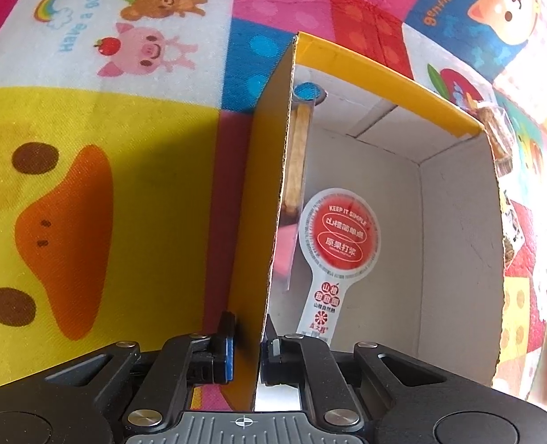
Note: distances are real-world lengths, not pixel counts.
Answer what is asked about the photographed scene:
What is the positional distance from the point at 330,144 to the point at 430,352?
0.17 meters

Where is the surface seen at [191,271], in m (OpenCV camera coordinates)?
(-0.046, 0.028, 0.184)

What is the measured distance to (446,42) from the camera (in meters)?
0.35

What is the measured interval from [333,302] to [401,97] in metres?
0.14

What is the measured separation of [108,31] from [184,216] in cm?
15.5

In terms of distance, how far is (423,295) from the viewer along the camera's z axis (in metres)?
0.23

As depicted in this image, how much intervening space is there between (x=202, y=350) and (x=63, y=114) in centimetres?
17.0

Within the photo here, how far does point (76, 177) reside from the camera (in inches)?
6.62

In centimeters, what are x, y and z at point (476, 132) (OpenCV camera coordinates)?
(14.4, -6.4, 19.9)

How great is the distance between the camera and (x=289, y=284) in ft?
0.64

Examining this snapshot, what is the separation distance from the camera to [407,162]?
0.25 m

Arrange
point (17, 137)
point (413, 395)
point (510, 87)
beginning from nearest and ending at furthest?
point (413, 395) → point (17, 137) → point (510, 87)

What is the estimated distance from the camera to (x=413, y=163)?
0.25 m

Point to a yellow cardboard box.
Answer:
[269,196]

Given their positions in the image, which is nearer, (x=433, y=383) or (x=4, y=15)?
(x=433, y=383)

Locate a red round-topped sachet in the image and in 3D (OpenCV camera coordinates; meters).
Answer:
(338,250), at (0.041, 0.017, 0.210)

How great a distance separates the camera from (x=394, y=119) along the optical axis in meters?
0.21

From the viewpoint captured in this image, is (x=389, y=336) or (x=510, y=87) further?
(x=510, y=87)

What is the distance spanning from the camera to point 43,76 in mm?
171

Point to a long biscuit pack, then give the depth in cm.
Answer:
(298,156), 18.7 cm
